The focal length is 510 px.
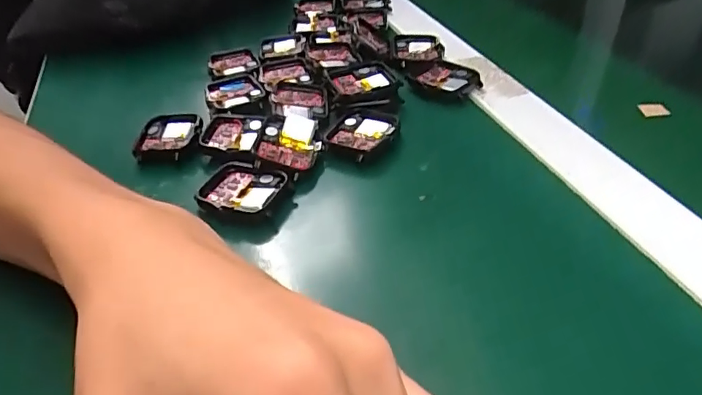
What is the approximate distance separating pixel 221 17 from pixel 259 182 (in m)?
0.279

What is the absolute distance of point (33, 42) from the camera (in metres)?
0.468

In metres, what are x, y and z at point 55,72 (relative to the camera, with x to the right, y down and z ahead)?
(-0.278, -0.118, 0.483)

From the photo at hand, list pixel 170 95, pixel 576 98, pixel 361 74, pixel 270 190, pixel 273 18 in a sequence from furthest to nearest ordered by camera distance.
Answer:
1. pixel 576 98
2. pixel 273 18
3. pixel 170 95
4. pixel 361 74
5. pixel 270 190

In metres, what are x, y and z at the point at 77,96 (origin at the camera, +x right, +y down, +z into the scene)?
(-0.262, -0.097, 0.494)

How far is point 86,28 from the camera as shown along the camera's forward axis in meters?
0.450

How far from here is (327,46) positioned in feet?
1.271

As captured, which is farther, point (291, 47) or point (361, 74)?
point (291, 47)

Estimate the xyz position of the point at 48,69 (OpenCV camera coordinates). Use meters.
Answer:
(-0.285, -0.120, 0.486)

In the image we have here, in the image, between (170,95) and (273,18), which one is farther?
(273,18)

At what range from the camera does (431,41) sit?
404 mm

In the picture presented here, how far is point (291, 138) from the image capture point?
0.306 meters

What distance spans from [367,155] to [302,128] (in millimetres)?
46

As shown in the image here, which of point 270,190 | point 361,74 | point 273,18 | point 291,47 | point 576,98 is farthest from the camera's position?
point 576,98

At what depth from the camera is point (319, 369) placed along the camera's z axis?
0.369ft

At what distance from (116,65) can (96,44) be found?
23 mm

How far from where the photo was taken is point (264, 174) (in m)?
0.283

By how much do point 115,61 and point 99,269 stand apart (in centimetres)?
35.9

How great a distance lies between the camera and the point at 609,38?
0.808m

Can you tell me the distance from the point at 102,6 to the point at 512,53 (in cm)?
59.6

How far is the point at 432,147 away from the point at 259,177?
0.105 metres

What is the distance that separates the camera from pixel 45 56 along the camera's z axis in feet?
1.558

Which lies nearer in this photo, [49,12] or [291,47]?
[291,47]
